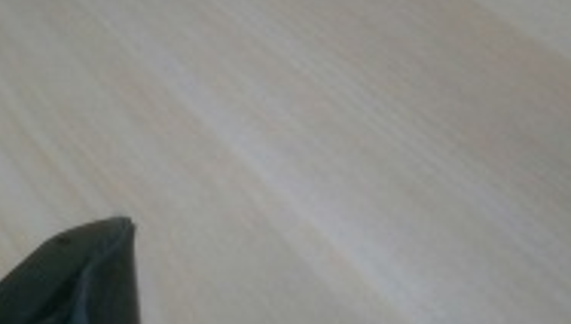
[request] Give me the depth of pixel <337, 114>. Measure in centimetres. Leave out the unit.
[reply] 17.0
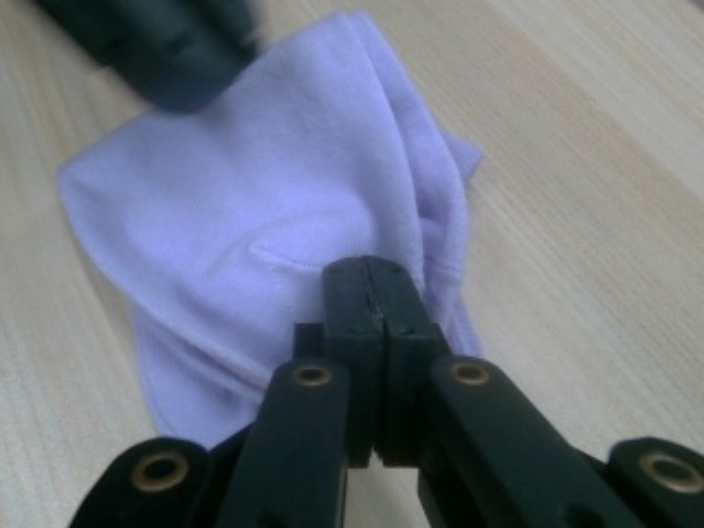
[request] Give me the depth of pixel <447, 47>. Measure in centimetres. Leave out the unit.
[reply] 15.4
